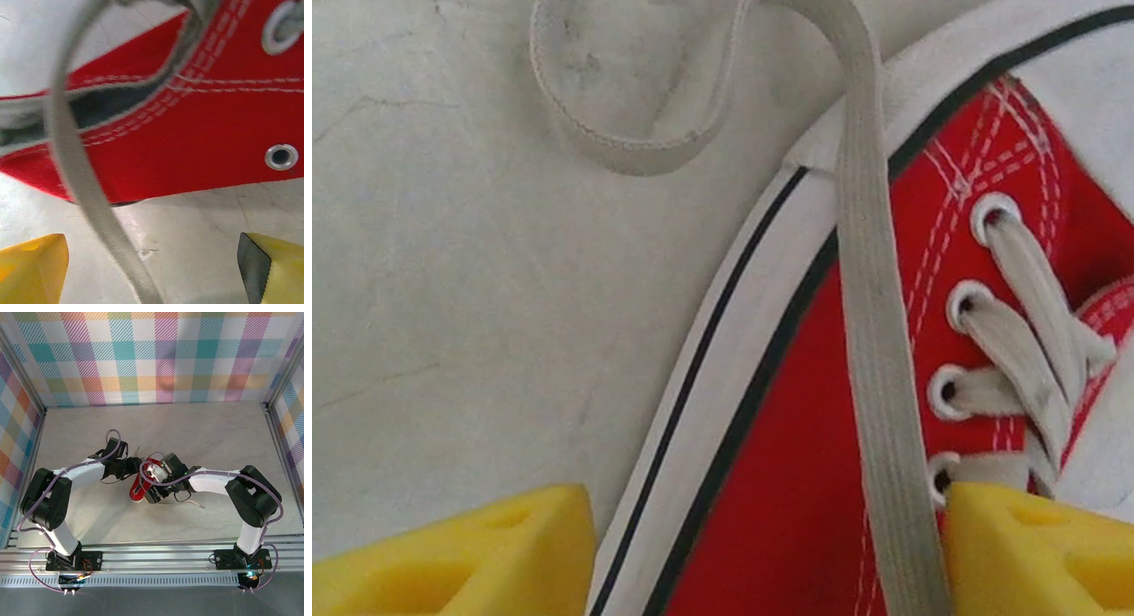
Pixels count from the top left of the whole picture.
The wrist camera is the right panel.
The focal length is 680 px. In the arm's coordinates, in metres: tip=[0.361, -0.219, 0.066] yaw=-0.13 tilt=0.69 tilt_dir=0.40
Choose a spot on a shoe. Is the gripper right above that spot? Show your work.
Shoe: at (1065, 192)
Spot straight below the gripper: (690, 465)
Offset right in the image ≈ 0.070 m
Offset up in the image ≈ 0.043 m
Image right, in the arm's axes = (cos(yaw), sin(yaw)) = (cos(-0.13), sin(-0.13)) = (0.992, -0.130)
Image up, in the arm's axes = (-sin(yaw), cos(yaw)) = (0.130, 0.992)
Move = offset right * image right + offset up * image up = 0.070 * (0.992, -0.130) + 0.043 * (0.130, 0.992) = (0.075, 0.034) m
Target = tip + move = (0.361, -0.219) + (0.075, 0.034) = (0.436, -0.185) m
Length of the move = sqrt(0.075^2 + 0.034^2) = 0.082 m
Lined up (within 0.02 m)? 0.082 >= 0.02, so no
